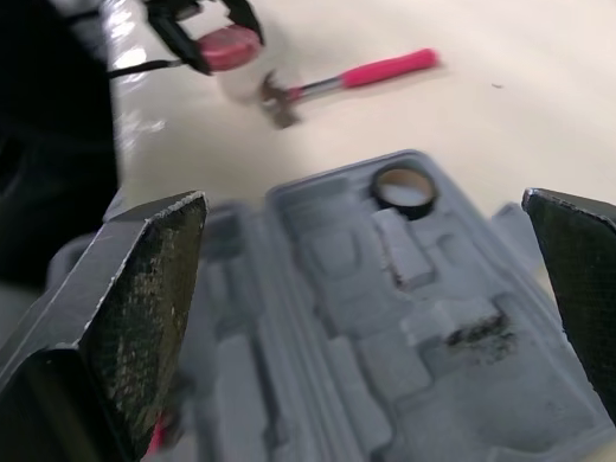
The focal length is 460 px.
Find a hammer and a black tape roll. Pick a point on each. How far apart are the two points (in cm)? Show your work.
Hammer: pixel (277, 100), depth ≈ 40.5 cm
Black tape roll: pixel (404, 188), depth ≈ 30.2 cm
Gap in the image plane ≈ 12.0 cm
Depth gap = 40.5 − 30.2 = 10.3 cm
Total distance = √(gap in the image plane² + depth gap²) = √(12.0² + 10.3²) = 15.8 cm
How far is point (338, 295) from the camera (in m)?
0.25
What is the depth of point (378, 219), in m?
0.29
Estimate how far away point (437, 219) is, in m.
0.28
